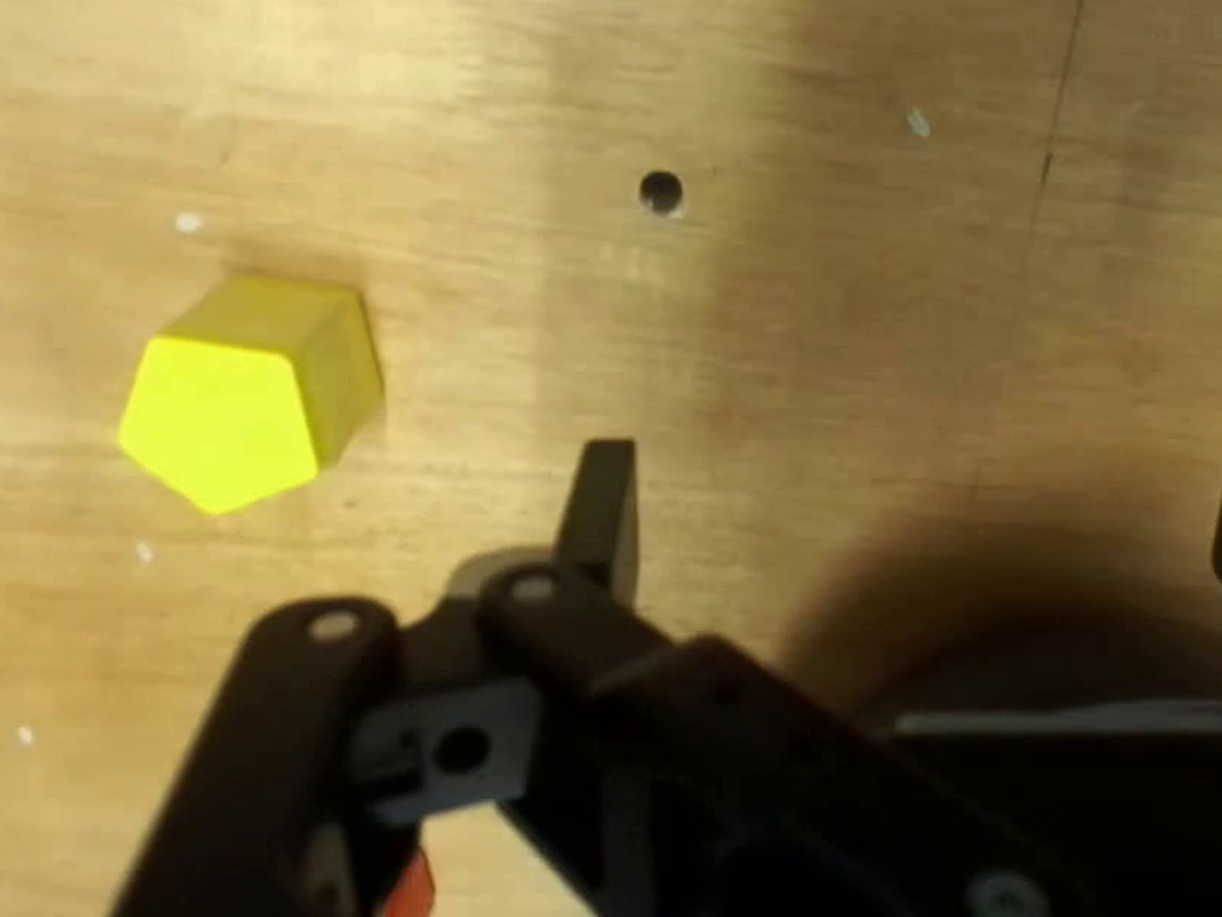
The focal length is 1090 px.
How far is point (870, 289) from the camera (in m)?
0.239
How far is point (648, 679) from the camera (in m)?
0.092
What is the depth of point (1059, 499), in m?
0.259
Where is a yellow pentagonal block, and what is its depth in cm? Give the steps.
Location: (252, 400)
Edge pixels: (150, 474), (365, 302)
Apparent size = √((365 - 150)² + (474 - 302)²) = 275 px
True size ≈ 5.5 cm
Depth = focal length × true size / apparent size = 1090 × 5.5 / 275 = 21.8 cm
